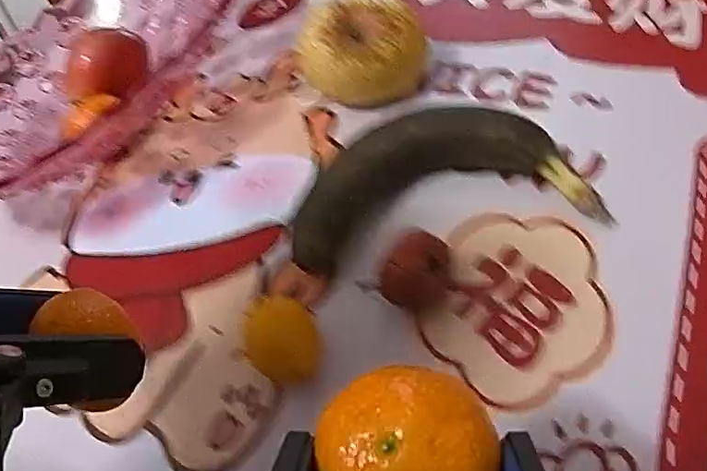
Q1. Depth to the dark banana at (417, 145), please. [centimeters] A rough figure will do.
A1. 26 centimeters

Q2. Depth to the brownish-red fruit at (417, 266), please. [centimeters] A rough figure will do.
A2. 22 centimeters

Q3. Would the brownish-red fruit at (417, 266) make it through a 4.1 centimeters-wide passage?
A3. Yes

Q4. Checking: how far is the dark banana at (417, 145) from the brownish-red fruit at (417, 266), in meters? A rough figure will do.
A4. 0.07 meters

